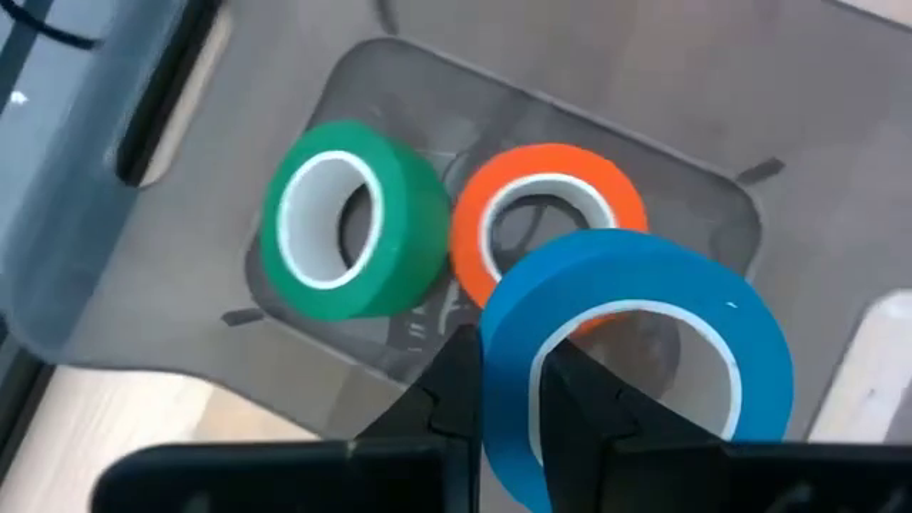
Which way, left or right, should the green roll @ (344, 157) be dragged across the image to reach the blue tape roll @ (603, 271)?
right
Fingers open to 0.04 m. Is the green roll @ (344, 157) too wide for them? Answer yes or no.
yes
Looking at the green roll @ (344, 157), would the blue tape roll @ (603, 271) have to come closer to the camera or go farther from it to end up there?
farther
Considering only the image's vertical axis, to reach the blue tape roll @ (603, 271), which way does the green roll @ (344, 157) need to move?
down
